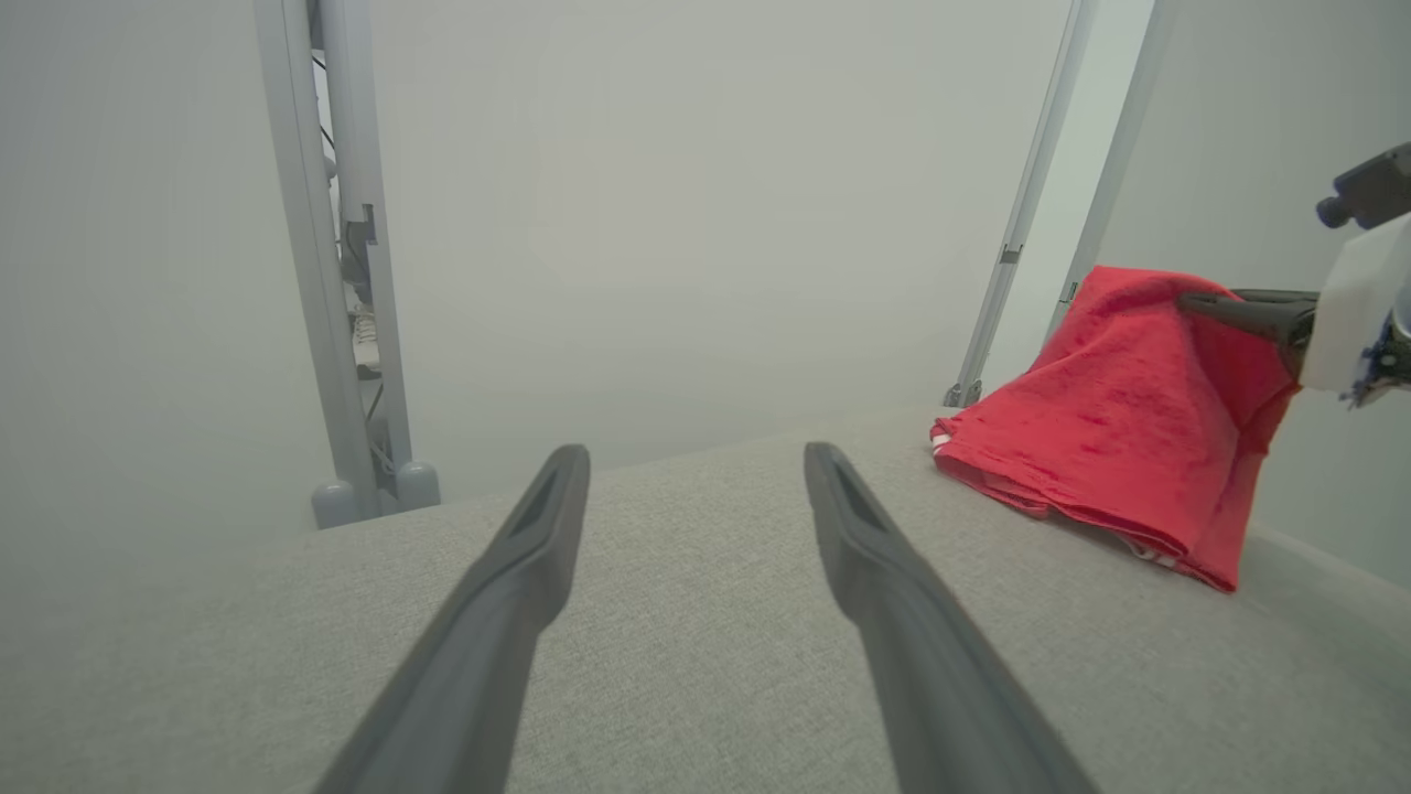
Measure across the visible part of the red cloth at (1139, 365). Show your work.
Actual span ≈ 17.8 cm
Edges: (1079, 519), (1176, 274)
Span in pixels = sqrt((1176 - 1079)^2 + (519 - 274)^2) = 264 px
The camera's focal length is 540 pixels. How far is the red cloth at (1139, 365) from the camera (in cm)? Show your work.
Depth = focal length * actual span / span in pixels = 540 * 17.8 / 264 = 36.4 cm
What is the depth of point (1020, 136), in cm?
85.6
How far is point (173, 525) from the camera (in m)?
0.466
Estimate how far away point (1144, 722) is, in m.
0.212
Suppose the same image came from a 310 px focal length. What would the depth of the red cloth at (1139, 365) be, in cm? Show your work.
Depth = focal length * actual span / span in pixels = 310 * 17.8 / 264 = 20.9 cm
